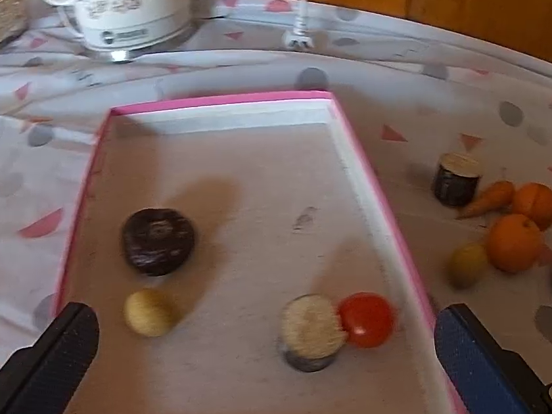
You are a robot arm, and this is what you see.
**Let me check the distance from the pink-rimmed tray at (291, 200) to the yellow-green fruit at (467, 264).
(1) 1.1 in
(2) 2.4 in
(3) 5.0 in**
(3) 5.0 in

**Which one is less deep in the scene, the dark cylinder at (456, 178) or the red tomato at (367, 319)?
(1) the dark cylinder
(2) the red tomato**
(2) the red tomato

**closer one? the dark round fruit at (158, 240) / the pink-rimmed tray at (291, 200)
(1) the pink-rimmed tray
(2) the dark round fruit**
(2) the dark round fruit

